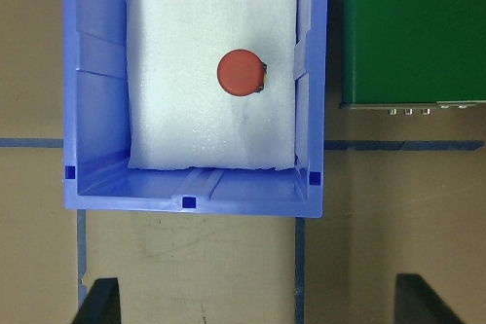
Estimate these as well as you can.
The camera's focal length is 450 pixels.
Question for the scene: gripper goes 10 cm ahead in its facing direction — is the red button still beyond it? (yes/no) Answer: Yes
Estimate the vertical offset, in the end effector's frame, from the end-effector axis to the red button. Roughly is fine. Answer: Go 8 cm up.
